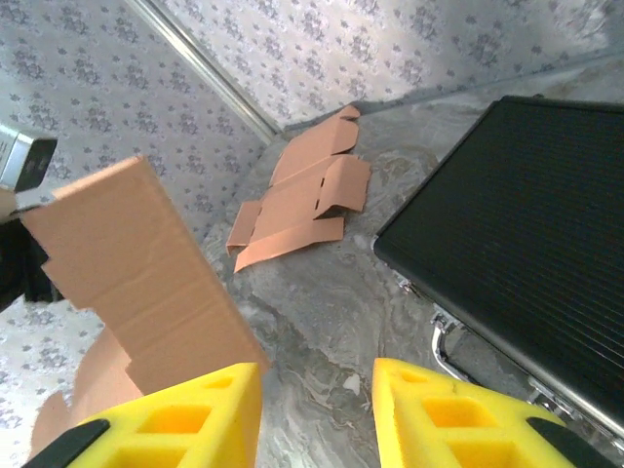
The box @ <136, 273> is positioned to the gripper's left.
The forward distance from the fingertips along the tool axis to the box @ <136, 273> is 0.046 meters.
